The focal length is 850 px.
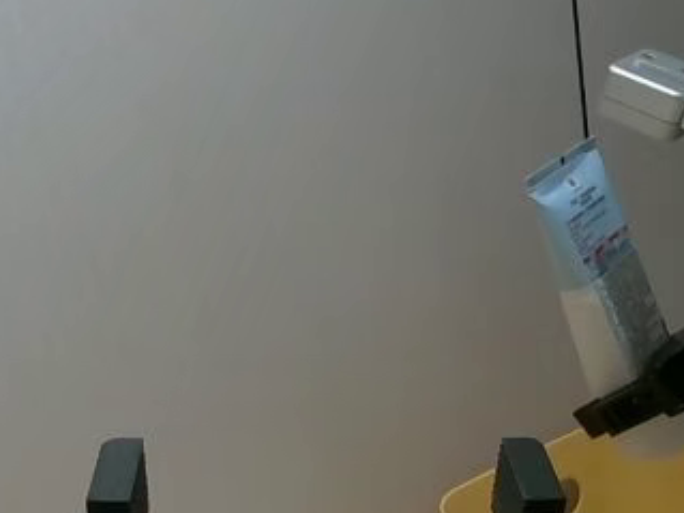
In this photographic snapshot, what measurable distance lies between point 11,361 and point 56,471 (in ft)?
0.204

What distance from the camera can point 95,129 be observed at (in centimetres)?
41.6

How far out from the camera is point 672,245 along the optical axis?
0.663 metres

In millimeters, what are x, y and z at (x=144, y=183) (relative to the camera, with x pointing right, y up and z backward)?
(-102, 37, -432)

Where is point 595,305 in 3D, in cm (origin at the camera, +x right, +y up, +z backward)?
(13.1, -2.6, -44.6)

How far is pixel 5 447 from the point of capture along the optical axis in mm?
402

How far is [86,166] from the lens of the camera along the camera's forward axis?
41.5 cm

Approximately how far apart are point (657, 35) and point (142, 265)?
42.0cm

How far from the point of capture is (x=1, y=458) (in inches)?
15.79

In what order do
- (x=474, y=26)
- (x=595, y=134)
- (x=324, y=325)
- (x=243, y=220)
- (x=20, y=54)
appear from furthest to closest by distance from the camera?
(x=595, y=134), (x=474, y=26), (x=324, y=325), (x=243, y=220), (x=20, y=54)

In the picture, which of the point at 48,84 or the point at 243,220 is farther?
the point at 243,220

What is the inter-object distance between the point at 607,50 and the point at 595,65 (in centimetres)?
1.7

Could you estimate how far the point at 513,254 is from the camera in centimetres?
57.6

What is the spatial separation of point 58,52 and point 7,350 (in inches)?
5.75

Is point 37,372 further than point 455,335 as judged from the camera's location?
No

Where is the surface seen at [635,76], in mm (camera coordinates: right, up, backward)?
(133, 81, -396)

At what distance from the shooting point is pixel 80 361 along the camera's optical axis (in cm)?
42.0

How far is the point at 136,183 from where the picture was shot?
43.0 centimetres

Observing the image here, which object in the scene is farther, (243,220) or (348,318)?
(348,318)

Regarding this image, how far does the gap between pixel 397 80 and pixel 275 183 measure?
0.337 ft

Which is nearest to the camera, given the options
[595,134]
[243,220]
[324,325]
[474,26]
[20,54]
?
[20,54]

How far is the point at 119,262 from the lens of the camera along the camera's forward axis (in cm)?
42.8
